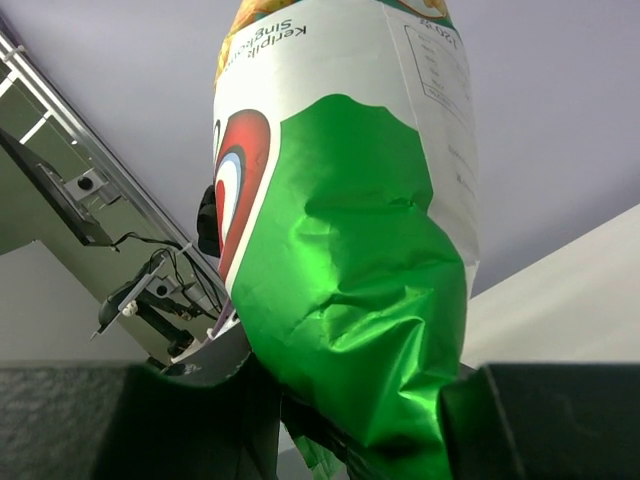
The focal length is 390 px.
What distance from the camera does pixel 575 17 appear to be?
1.895 ft

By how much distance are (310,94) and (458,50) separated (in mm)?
51

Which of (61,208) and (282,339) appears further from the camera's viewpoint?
(61,208)

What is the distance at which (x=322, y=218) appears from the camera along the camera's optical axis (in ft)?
0.249

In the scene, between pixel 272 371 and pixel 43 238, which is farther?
pixel 43 238

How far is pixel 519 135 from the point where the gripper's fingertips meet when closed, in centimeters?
62.3

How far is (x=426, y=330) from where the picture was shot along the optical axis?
0.067m

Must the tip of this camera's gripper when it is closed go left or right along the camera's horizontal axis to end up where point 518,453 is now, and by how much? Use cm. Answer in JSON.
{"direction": "right", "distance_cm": 1.7}

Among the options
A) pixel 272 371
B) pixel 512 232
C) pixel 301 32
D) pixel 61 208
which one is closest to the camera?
pixel 272 371

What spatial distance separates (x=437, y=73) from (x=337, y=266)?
61mm

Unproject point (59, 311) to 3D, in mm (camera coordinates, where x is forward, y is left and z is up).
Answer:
(2331, 1592, -404)

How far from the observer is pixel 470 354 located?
589 mm

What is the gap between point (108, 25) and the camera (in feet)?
2.064

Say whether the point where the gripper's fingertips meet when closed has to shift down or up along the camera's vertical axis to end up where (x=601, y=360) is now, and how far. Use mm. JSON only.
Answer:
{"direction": "down", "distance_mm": 114}

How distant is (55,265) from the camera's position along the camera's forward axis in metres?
2.488

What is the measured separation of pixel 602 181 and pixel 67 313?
8.919 feet

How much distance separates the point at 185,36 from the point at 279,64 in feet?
2.112

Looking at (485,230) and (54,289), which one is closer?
(485,230)

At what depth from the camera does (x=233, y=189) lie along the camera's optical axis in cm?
9.2

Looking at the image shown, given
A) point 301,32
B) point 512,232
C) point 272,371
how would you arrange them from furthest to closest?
1. point 512,232
2. point 301,32
3. point 272,371

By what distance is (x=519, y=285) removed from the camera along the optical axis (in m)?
0.648

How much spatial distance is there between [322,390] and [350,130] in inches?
2.06

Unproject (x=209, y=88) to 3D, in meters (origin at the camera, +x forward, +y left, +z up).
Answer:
(0.652, 0.192, 0.261)

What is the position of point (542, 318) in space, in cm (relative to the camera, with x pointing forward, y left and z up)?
(55.6, -31.3, -10.6)

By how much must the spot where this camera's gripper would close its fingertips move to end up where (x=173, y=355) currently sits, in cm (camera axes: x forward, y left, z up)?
(122.3, 52.8, -37.2)

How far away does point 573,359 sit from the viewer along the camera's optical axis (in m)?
0.469

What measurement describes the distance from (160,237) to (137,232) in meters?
0.069
